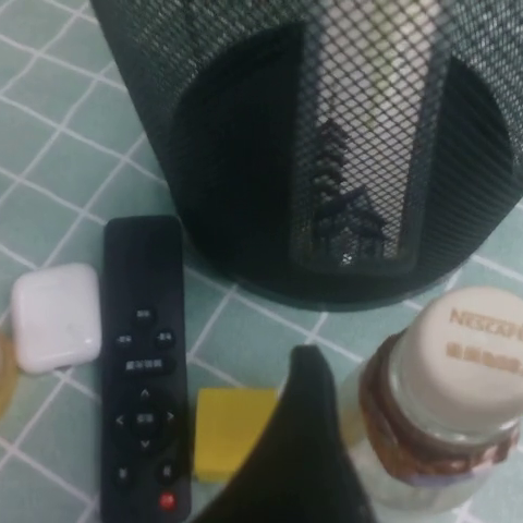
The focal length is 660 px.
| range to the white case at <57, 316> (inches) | 13.0 |
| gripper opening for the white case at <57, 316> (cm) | 4.4 |
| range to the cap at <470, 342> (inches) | 6.1 |
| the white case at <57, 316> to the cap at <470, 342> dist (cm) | 22.8 |
